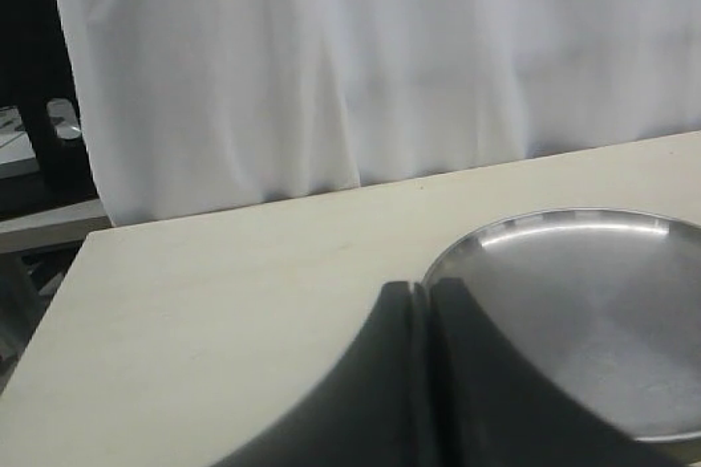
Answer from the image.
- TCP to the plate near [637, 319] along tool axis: 28 centimetres
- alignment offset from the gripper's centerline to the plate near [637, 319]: right 14 centimetres, down 17 centimetres
